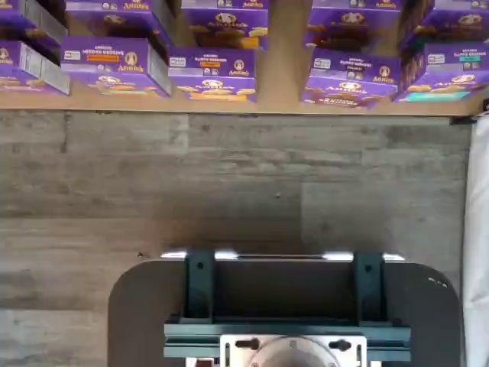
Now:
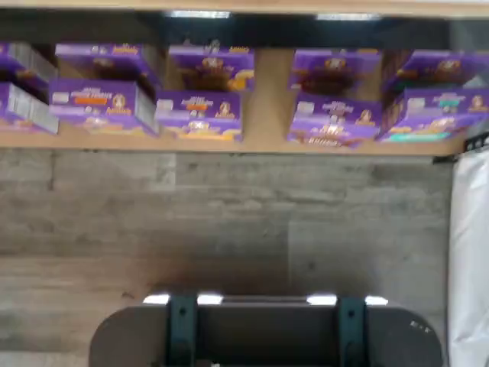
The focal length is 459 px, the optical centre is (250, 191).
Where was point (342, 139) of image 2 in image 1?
[359, 98]
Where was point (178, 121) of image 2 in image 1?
[191, 79]
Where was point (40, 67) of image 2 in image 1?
[49, 26]
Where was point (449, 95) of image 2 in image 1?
[470, 51]
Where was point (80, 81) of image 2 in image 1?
[92, 38]
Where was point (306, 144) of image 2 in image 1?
[321, 103]
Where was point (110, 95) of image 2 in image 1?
[122, 52]
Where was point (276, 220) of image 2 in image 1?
[290, 182]
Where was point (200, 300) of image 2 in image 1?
[218, 256]
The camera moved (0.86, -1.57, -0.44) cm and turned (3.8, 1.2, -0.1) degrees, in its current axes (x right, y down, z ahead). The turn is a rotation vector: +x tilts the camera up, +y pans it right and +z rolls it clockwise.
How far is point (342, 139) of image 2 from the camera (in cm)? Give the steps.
Match in image 1: (359, 98)
Lens distortion: small
Without the rotation = (359, 98) rotated by (-3.8, -1.2, 0.1) degrees = (348, 130)
Shift in y = 130 - 139 = -9 px, too small to triangulate
Depth by eye ≈ 83.4 cm
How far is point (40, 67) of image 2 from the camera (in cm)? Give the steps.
Match in image 1: (49, 26)
Lens distortion: small
Without the rotation = (49, 26) rotated by (-3.8, -1.2, 0.1) degrees = (42, 58)
Shift in y = 58 - 67 = -9 px, too small to triangulate
Depth by eye ≈ 85.1 cm
